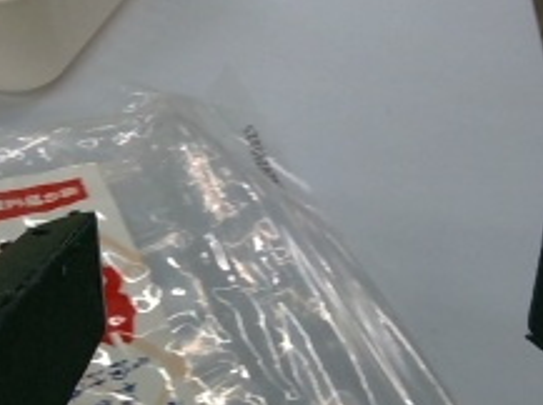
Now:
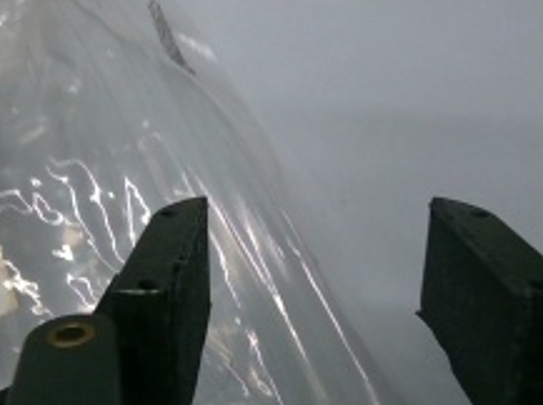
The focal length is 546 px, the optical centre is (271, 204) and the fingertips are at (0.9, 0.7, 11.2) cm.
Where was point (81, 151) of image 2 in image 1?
[233, 275]
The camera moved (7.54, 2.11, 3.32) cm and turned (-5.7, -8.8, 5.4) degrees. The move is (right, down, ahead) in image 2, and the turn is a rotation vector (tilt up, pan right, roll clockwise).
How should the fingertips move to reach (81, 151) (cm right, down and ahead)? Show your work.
Same point in image 1: (233, 275)
Lens distortion: small
With the camera's turn undone = (233, 275) rotated by (5.7, 8.8, -5.4) degrees = (321, 220)
Shift in x = 321 - 81 = 240 px
Pixels from centre = 321 - 271 = 50 px
Depth = (focal length * move right - pixels from centre * move ahead) / shift = (546 * 7.54 - 50 * 3.32) / 240 = (4116.84 - 166) / 240 = 3950.84 / 240 = 16.5 cm
Right of the camera = (x - centre x) * depth / focal length = (81 - 271) * 16.5 / 546 = -5.7 cm
Down from the camera = (y - centre y) * depth / focal length = (151 - 204) * 16.5 / 546 = -1.6 cm
From the fingertips = (right, down, depth) - fingertips = (-5.7, -1.6, 16.5) - (0.9, 0.7, 11.2) = (-6.6, -2.3, 5.3) cm
Would closing now pinch that exact spot? no
